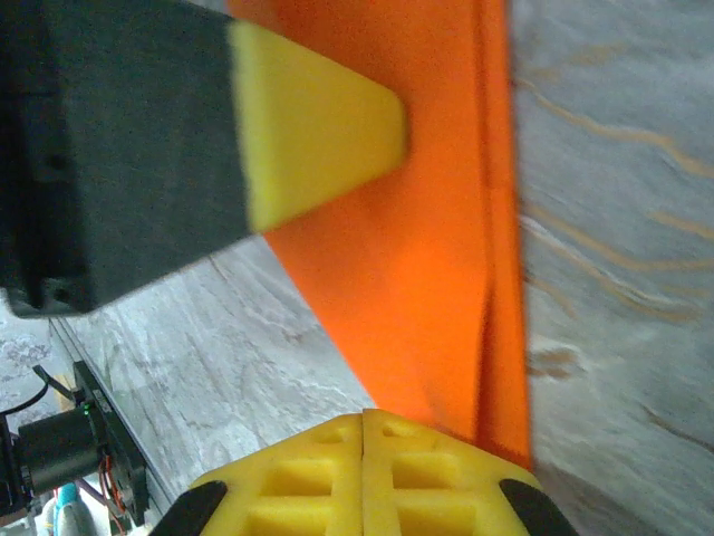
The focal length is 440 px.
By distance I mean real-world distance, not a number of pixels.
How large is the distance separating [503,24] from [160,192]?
0.067 m

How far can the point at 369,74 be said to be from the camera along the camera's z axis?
101 millimetres

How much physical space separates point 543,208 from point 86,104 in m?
0.081

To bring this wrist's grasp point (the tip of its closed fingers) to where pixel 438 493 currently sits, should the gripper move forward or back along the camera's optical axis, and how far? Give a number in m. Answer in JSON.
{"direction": "back", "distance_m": 0.033}

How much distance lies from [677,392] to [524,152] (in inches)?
1.82

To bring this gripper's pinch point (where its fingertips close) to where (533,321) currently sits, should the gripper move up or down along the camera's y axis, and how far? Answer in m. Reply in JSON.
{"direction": "up", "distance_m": 0.025}

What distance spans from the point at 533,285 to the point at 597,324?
13 mm

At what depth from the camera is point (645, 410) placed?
0.071 m

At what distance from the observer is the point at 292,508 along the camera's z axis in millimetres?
58

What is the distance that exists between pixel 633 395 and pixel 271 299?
0.113 meters

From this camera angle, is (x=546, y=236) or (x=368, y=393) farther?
(x=368, y=393)

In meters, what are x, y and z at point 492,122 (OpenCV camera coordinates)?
(0.025, -0.027, 0.081)

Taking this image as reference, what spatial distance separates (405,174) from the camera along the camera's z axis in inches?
3.83

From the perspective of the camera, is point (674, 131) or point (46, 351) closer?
point (674, 131)

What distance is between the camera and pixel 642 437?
72mm

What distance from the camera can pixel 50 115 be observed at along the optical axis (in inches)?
3.06

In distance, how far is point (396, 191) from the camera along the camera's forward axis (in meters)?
0.100

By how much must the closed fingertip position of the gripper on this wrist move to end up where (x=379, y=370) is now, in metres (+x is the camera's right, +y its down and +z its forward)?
(0.005, -0.009, 0.022)

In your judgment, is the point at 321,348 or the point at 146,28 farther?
the point at 321,348

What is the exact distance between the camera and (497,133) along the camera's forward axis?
0.081 meters

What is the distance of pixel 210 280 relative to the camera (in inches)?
7.45

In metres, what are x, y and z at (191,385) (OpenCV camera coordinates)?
(-0.089, 0.062, 0.230)

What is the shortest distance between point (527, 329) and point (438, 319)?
0.019 metres

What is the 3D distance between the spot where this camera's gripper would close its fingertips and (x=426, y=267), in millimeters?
39

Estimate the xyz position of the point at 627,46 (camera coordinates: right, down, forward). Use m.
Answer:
(0.040, -0.033, 0.064)

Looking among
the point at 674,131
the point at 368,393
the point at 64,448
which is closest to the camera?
the point at 674,131

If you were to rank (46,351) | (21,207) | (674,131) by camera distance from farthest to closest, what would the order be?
(46,351) > (21,207) > (674,131)
